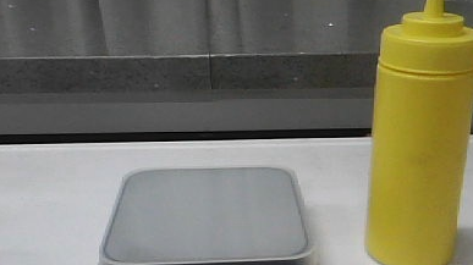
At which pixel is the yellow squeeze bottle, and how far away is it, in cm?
(429, 65), 36.8 cm
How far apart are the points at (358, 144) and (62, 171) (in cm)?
30.4
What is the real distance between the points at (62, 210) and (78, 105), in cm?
18.6
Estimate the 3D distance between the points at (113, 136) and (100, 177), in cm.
10.8
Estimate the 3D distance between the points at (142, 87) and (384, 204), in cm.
32.6
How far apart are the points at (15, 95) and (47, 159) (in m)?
0.097
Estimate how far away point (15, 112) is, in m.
0.668
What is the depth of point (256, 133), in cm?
67.2
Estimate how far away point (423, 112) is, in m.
0.378
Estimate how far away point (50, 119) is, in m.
0.668
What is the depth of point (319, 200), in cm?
52.7
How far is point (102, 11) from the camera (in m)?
1.248
